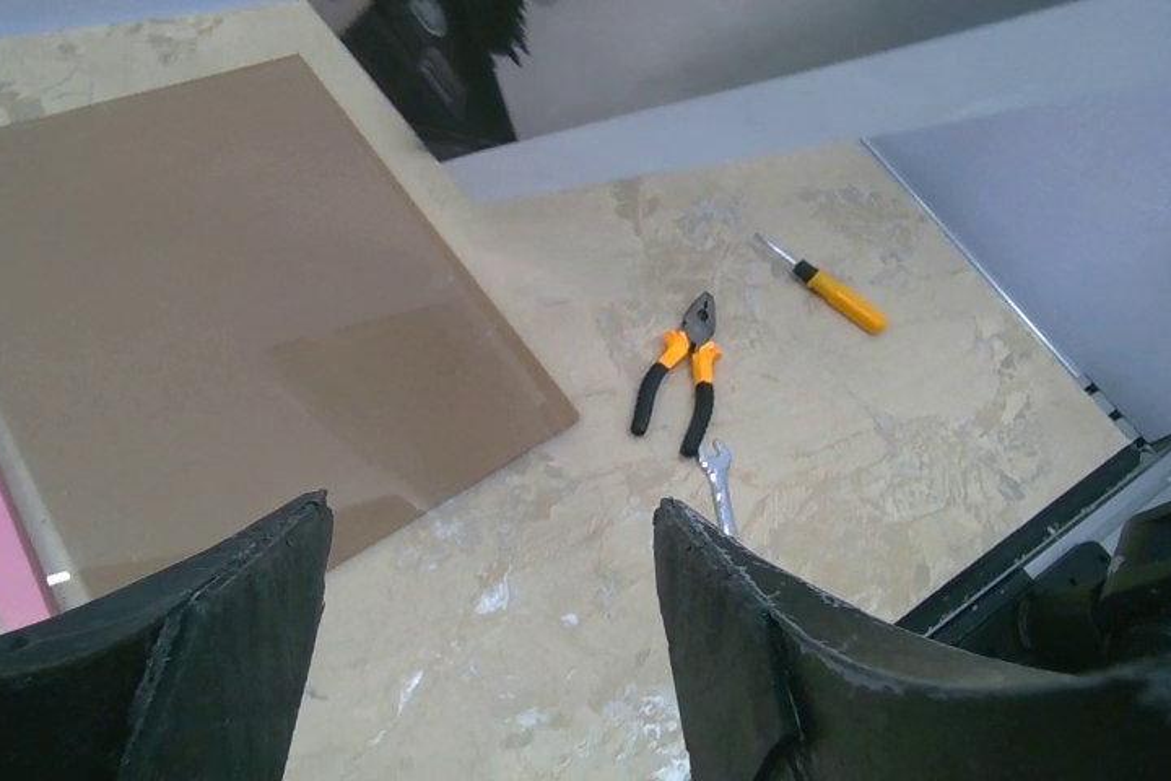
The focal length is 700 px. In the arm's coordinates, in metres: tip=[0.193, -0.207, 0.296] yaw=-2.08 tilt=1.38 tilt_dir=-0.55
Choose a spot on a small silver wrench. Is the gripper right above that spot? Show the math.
Small silver wrench: pixel (714, 462)
Going straight down, the gripper lands at: (412, 692)
Error right in the picture: about 0.197 m
Error up in the picture: about 0.154 m
Picture right, in the arm's axes = (cos(yaw), sin(yaw)) = (cos(-2.08), sin(-2.08)) = (-0.487, -0.873)
Picture up, in the arm's axes = (-sin(yaw), cos(yaw)) = (0.873, -0.487)
Move = error right * picture right + error up * picture up = 0.197 * (-0.487, -0.873) + 0.154 * (0.873, -0.487) = (0.039, -0.247) m
Goal = tip + move = (0.193, -0.207) + (0.039, -0.247) = (0.232, -0.454) m
Distance to move = sqrt(0.039^2 + (-0.247)^2) = 0.250 m
Lined up (within 0.02 m)? 0.250 >= 0.02, so no
